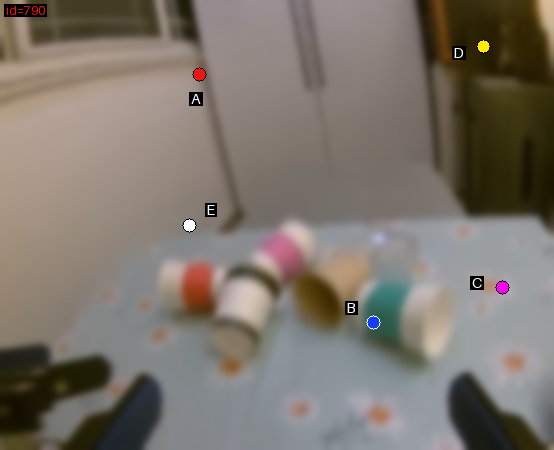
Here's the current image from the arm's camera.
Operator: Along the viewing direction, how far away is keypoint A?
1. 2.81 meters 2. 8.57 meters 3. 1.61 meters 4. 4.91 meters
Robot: 3. 1.61 meters
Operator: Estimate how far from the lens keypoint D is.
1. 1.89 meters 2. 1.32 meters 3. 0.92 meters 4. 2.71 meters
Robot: 3. 0.92 meters
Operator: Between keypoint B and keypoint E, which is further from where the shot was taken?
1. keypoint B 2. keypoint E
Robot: 2. keypoint E
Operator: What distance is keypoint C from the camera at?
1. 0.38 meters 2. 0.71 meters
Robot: 1. 0.38 meters
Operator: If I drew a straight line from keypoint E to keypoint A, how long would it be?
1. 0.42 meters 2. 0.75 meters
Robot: 2. 0.75 meters
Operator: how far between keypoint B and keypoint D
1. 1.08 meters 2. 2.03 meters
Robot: 1. 1.08 meters
